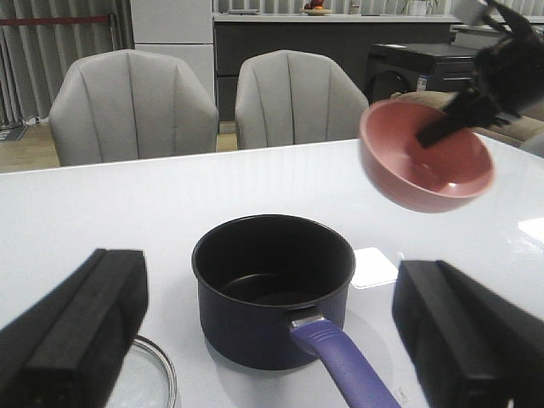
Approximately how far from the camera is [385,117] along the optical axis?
0.439 meters

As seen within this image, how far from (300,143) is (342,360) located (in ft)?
4.048

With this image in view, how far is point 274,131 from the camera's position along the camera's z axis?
1.446 meters

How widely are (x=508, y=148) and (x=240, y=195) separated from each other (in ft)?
2.352

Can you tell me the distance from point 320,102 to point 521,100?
1097mm

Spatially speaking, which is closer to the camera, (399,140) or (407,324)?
(407,324)

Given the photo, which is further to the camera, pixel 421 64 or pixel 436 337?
pixel 421 64

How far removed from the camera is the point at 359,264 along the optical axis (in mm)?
573

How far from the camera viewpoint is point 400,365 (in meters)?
0.419

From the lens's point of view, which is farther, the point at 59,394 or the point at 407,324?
the point at 407,324

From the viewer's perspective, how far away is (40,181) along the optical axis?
0.797 m

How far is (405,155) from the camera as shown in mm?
459

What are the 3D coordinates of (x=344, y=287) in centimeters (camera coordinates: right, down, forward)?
(6.8, 9.8, 39.7)

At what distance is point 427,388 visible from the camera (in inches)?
3.35

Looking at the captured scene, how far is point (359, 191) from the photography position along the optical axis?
79.6 cm

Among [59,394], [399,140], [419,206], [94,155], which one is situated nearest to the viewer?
[59,394]

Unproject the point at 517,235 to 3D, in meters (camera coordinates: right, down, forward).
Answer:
(0.382, 0.079, 0.657)

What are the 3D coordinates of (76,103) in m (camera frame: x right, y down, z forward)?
(-0.560, -0.234, 1.201)

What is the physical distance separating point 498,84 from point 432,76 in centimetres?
174.7

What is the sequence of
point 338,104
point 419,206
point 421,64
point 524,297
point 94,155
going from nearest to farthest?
point 419,206 → point 524,297 → point 94,155 → point 338,104 → point 421,64

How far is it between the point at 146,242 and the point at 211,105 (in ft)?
2.517

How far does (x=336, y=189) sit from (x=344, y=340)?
1.626 feet

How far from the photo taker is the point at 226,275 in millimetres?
511
